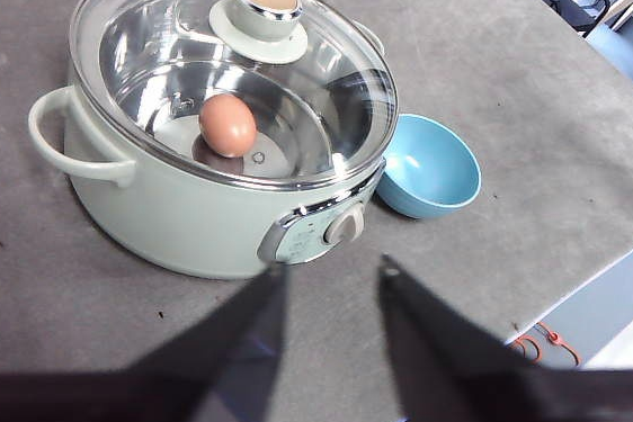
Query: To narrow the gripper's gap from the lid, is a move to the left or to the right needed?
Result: Left.
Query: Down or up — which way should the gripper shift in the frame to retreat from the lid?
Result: Down.
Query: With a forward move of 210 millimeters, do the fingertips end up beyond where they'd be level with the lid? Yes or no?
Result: No.
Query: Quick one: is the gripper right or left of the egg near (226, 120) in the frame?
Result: Right.
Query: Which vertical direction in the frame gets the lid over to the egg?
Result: Down.
